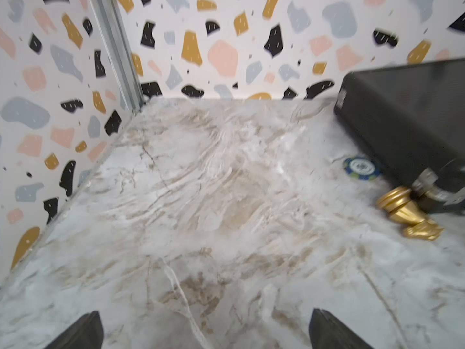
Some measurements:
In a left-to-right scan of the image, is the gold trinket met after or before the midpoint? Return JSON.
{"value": "after"}
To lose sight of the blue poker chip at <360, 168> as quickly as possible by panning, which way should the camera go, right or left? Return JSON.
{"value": "left"}
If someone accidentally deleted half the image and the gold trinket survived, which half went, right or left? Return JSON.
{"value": "left"}
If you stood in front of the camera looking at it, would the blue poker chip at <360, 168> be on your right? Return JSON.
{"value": "no"}
